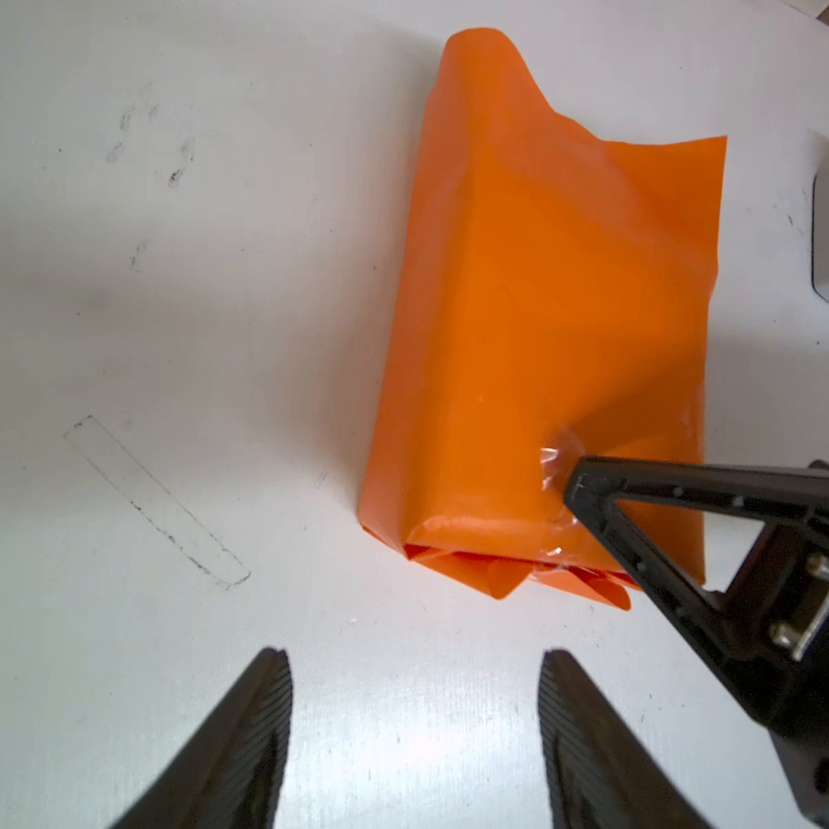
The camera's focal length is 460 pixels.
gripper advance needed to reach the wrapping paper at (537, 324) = 13.1 cm.
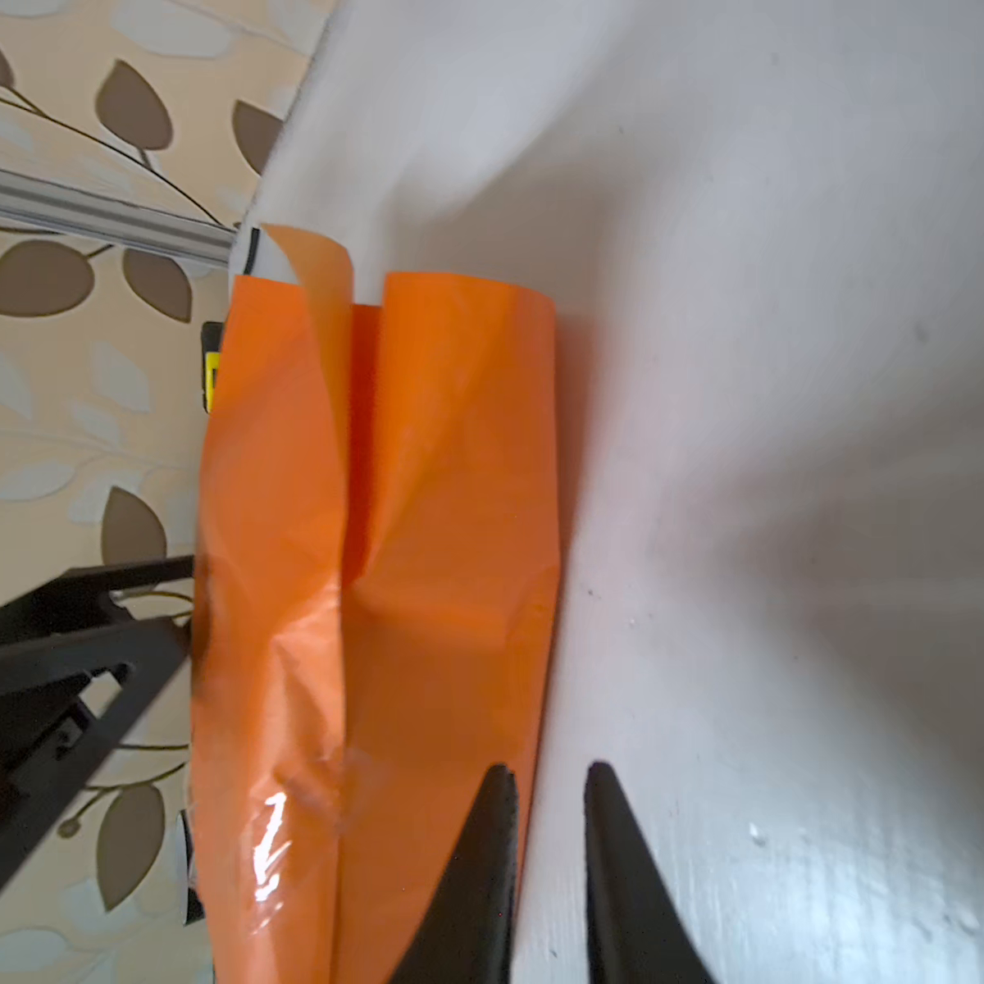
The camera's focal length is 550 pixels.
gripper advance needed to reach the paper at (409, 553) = 4.4 cm.
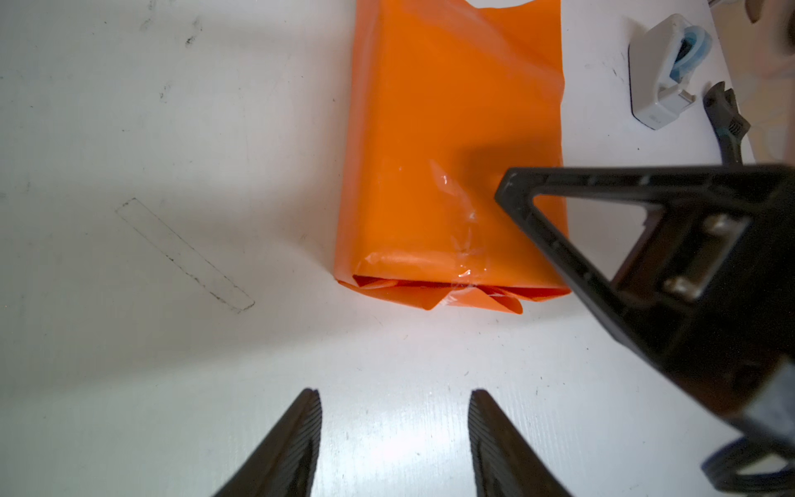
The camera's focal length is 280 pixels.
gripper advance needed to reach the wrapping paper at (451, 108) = 12.5 cm.
